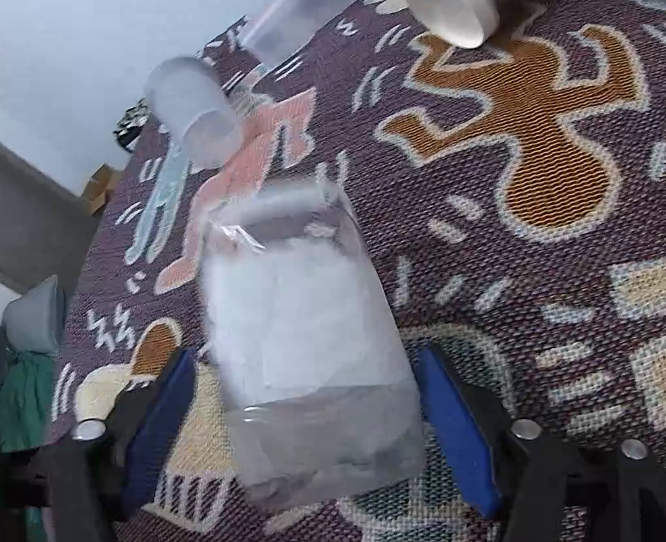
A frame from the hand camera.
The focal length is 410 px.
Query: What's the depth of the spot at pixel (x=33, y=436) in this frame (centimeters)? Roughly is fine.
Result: 111cm
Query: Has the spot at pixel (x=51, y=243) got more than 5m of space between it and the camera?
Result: No
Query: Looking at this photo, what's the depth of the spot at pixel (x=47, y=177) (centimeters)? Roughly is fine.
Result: 226cm
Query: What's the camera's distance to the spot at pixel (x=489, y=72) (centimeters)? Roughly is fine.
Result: 20cm
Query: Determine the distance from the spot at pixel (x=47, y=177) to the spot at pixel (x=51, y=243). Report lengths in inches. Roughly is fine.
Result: 19in
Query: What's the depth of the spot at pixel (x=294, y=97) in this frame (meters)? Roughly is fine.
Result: 0.33m
